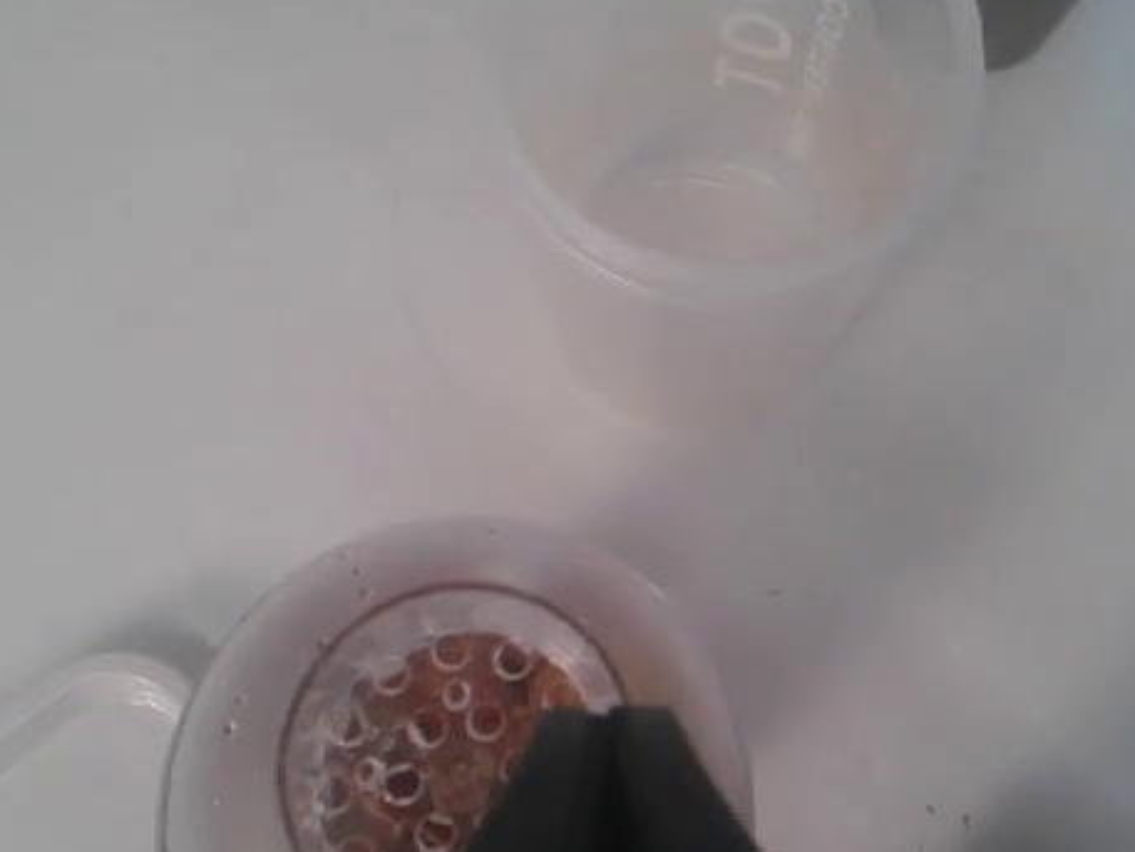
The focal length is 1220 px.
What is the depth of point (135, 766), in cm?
33.7
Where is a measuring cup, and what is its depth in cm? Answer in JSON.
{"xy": [741, 95], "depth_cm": 33.5}
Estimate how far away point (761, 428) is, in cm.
35.6
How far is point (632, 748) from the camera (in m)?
0.105
